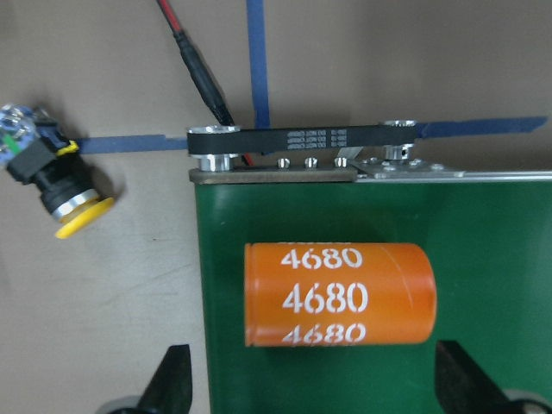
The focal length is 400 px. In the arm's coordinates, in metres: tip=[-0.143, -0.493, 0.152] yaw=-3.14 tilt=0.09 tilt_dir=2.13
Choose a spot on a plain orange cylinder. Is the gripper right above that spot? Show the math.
Plain orange cylinder: pixel (315, 293)
Where the gripper would land: (307, 344)
Error right in the picture: about 0.003 m
Error up in the picture: about 0.022 m
Picture right, in the arm's axes = (cos(yaw), sin(yaw)) = (cos(-3.14), sin(-3.14)) = (-1.000, -0.002)
Picture up, in the arm's axes = (-sin(yaw), cos(yaw)) = (0.002, -1.000)
Move = error right * picture right + error up * picture up = 0.003 * (-1.000, -0.002) + 0.022 * (0.002, -1.000) = (-0.003, -0.022) m
Target = tip + move = (-0.143, -0.493) + (-0.003, -0.022) = (-0.146, -0.515) m
Distance to move = sqrt((-0.003)^2 + (-0.022)^2) = 0.022 m
Lined up (within 0.02 m)? 0.022 >= 0.02, so no
